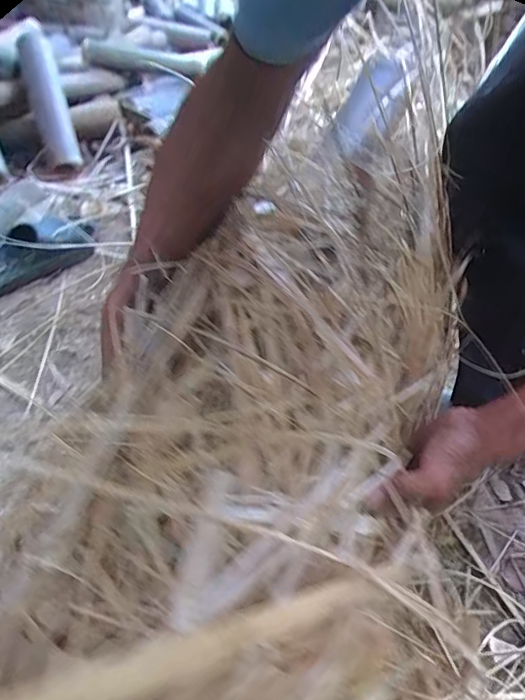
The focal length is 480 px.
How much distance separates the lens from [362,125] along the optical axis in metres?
0.463

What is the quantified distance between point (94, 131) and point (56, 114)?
0.109 metres

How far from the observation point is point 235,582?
26.2cm

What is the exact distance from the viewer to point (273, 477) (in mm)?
290

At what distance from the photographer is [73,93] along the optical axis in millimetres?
1241

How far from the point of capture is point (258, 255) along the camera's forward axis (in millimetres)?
384

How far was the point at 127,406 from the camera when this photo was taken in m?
0.292

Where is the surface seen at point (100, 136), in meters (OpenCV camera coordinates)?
(-0.421, -0.555, 1.237)

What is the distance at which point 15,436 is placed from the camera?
684mm

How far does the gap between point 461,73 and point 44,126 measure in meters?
0.938

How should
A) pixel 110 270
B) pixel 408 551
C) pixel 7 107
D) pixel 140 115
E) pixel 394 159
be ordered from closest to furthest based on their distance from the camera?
pixel 408 551, pixel 394 159, pixel 110 270, pixel 7 107, pixel 140 115

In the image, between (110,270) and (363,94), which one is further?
(110,270)

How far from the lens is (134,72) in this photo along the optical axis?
1.418 meters

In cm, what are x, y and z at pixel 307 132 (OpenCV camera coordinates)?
(5.8, -28.1, 61.6)

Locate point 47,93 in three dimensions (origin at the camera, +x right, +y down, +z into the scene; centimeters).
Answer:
(-51.6, -61.7, 114.5)

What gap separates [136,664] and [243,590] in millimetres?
65

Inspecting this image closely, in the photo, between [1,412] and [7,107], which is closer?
[1,412]

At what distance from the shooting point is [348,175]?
43.7cm

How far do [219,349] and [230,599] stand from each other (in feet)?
0.498

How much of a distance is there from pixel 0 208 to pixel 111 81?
2.380 ft

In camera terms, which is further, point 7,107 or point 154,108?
point 154,108

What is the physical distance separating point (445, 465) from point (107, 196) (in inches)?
37.73

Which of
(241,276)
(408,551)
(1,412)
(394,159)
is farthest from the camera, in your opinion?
(1,412)
